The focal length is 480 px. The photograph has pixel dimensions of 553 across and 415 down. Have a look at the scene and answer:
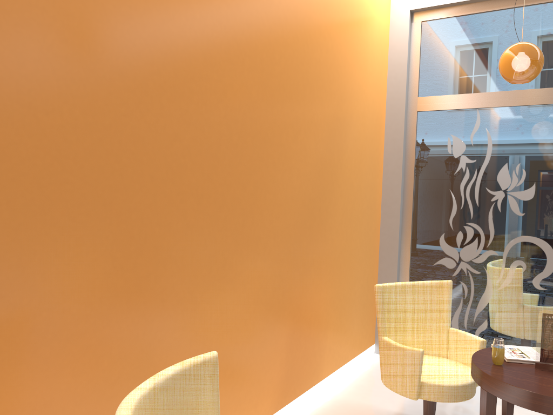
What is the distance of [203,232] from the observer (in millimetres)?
2545

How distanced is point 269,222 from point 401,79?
8.42ft

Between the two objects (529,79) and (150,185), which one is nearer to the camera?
(150,185)

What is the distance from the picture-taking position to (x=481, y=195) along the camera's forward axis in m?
4.52

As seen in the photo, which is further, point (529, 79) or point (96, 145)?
point (529, 79)

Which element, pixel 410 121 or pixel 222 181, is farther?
pixel 410 121

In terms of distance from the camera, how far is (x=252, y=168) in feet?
9.54

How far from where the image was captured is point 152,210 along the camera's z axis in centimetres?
223

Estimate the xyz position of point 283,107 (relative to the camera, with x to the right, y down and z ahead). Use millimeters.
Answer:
(45, -662, 3182)

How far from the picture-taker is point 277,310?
10.6ft

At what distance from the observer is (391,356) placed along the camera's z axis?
10.2 ft

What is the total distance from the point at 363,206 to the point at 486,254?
124 cm

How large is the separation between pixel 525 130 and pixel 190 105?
3300 millimetres

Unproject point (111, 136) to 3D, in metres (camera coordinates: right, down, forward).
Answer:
(-0.69, -0.30, 2.01)

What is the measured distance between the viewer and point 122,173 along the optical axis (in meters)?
2.07

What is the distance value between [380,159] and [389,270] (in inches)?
44.8

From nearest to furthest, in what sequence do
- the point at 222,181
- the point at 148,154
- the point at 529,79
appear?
1. the point at 148,154
2. the point at 222,181
3. the point at 529,79

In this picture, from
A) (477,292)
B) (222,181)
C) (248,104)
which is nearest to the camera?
(222,181)

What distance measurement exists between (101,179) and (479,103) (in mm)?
3767

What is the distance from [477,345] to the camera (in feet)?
10.7

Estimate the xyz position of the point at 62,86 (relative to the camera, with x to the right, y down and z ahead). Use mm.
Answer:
(-806, -458, 1807)

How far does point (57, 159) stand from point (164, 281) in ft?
2.63

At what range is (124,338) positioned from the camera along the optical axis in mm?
2120
